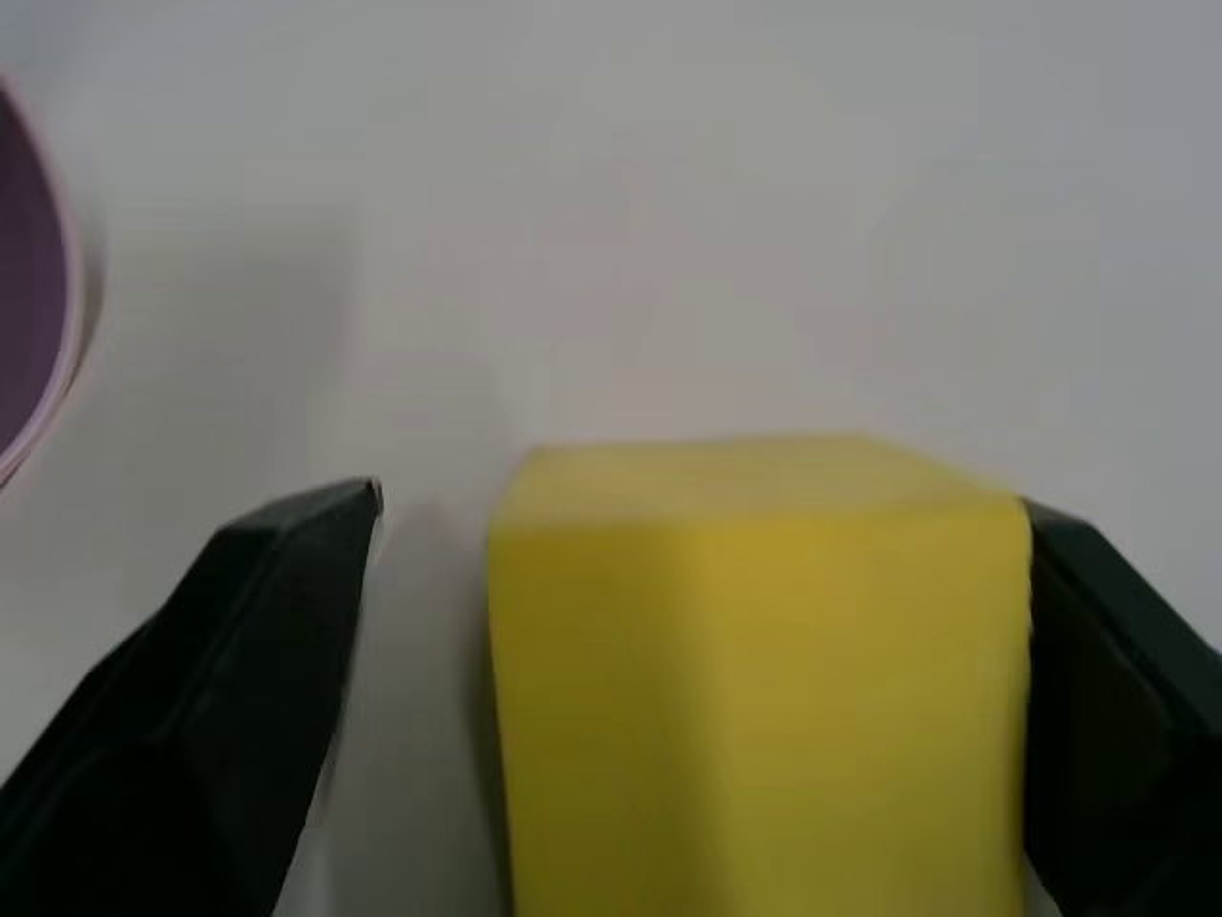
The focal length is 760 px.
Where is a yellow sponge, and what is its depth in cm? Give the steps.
Position in the image: (760, 639)
Edges: (495, 677), (1026, 677)
Size in pixels = 1026 - 495 = 531 px
Physical size ~ 4.9 cm
Depth = focal length * physical size / size in pixels = 760 * 4.9 / 531 = 7.0 cm
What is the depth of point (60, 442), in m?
0.11
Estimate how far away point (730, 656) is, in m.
0.06
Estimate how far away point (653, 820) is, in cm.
6.4
